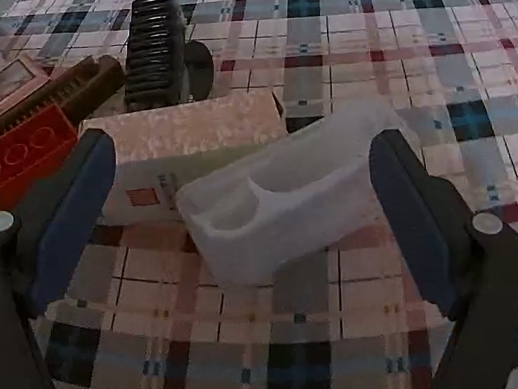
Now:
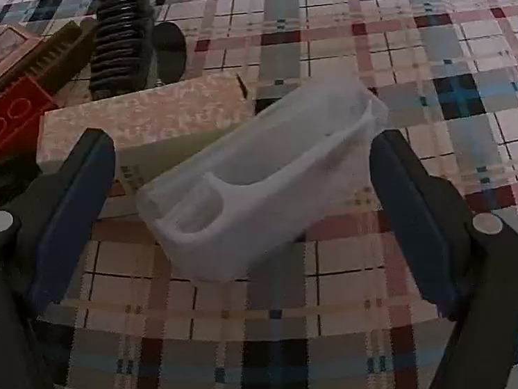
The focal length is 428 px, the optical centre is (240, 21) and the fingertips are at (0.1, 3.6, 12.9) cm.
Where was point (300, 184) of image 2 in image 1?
[332, 194]
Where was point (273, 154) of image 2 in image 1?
[311, 165]
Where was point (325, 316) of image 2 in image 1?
[347, 320]
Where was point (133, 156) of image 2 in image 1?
[171, 165]
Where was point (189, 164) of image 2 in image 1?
[232, 173]
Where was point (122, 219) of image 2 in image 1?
[151, 225]
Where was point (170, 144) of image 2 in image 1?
[209, 155]
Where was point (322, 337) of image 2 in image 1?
[344, 340]
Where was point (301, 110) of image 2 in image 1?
[335, 128]
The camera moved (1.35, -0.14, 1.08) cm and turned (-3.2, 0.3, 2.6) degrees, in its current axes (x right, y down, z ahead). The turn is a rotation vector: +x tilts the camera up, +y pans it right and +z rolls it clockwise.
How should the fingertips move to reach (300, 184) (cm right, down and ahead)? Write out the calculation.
Same point in image 1: (332, 194)
Lens distortion: too large to triangulate
Estimated depth ≈ 11.2 cm
Right of the camera ≈ 1.7 cm
Down from the camera ≈ 4.5 cm
From the fingertips = (right, down, depth) - fingertips = (1.7, 4.5, 11.2) - (0.1, 3.6, 12.9) = (1.6, 0.9, -1.7) cm
Would the fingertips close on that exact spot? yes
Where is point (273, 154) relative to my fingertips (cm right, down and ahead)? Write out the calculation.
Same point in image 1: (311, 165)
Lens distortion: too large to triangulate
Estimated depth ≈ 11.7 cm
Right of the camera = (x - centre x) * depth / focal length = (273 - 240) * 11.7 / 428 = 0.9 cm
Down from the camera = (y - centre y) * depth / focal length = (154 - 21) * 11.7 / 428 = 3.6 cm
From the fingertips = (right, down, depth) - fingertips = (0.9, 3.6, 11.7) - (0.1, 3.6, 12.9) = (0.8, 0.0, -1.2) cm
Would the fingertips close on that exact spot? yes
